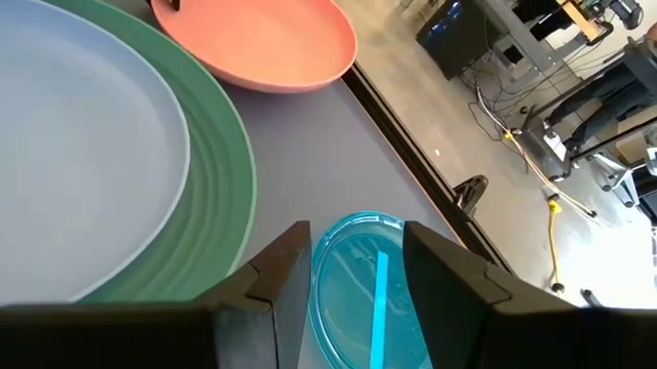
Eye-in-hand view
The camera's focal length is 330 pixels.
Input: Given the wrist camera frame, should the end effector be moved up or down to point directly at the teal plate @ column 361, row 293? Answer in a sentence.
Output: Judging by the wrist camera, the tool tip reaches alignment with the teal plate @ column 361, row 293 by moving down.
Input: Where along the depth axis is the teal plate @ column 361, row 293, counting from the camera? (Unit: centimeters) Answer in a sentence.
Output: The depth of the teal plate @ column 361, row 293 is 28.0 centimetres.
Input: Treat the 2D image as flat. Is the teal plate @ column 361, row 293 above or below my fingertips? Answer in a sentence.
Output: In the 2D image, the teal plate @ column 361, row 293 is below the fingertips.
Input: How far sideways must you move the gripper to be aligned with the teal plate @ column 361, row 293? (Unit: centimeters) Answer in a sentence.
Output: Lining my fingers up with the teal plate @ column 361, row 293 takes a sideways move of 1.7 centimetres right.
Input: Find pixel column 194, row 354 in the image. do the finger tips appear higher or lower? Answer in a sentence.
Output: The finger tips are higher in the image.
